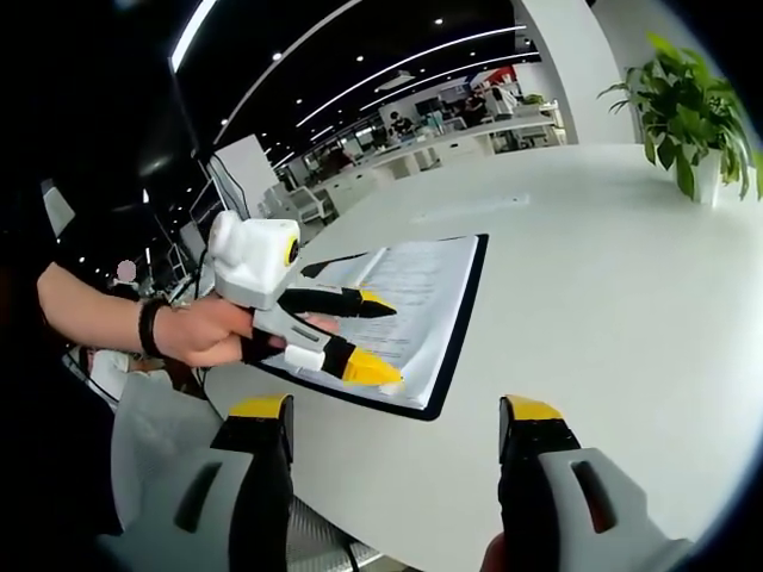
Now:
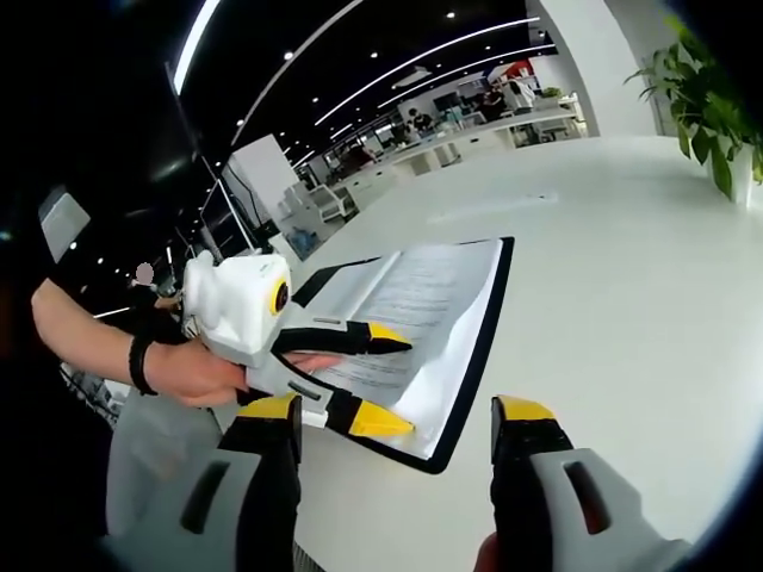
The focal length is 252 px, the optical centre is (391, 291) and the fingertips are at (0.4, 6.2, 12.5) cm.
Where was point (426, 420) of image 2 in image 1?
[417, 376]
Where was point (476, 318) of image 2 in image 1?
[456, 300]
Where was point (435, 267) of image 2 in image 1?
[419, 259]
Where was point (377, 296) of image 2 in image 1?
[368, 283]
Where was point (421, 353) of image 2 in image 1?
[409, 326]
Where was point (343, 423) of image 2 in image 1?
[338, 366]
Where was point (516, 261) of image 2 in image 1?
[490, 256]
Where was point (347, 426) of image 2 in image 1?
[341, 368]
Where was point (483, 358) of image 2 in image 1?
[463, 330]
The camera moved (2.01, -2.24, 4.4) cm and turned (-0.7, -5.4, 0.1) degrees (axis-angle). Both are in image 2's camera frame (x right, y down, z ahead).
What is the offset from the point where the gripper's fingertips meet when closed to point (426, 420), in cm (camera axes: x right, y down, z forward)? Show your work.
Match in image 1: (417, 376)
Lens distortion: too large to triangulate
Depth by eye ≈ 17.7 cm
Right of the camera ≈ 2.7 cm
Down from the camera ≈ 10.0 cm
Offset = (right, down, depth) − fingertips = (2.7, 10.0, 17.7) − (0.4, 6.2, 12.5) = (2.3, 3.8, 5.2) cm
Is that point where the fingertips would close? no
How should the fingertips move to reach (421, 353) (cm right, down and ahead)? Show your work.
Match in image 1: (409, 326)
Lens distortion: small
Without the rotation = (409, 326) rotated by (0.7, 5.4, -0.1) degrees = (433, 323)
Shift in y = 323 − 353 = -30 px
Pixels from centre = 323 − 291 = 32 px
Depth = (focal length × move down − pixels from centre × move ahead) ÷ shift = (252 × (-2.24) − 32 × 4.4) ÷ (-30) = (-564.48 − 140.8) ÷ (-30) = -705.28 ÷ (-30) = 23.5 cm
Right of the camera ≈ 2.9 cm
Down from the camera ≈ 5.9 cm
Offset = (right, down, depth) − fingertips = (2.9, 5.9, 23.5) − (0.4, 6.2, 12.5) = (2.5, -0.3, 11.0) cm
Is that point where the fingertips would close? no
